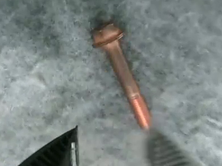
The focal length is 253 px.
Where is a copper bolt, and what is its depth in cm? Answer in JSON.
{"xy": [122, 71], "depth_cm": 15.6}
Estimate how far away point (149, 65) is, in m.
0.164
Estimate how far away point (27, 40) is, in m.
0.152
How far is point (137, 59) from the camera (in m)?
0.162
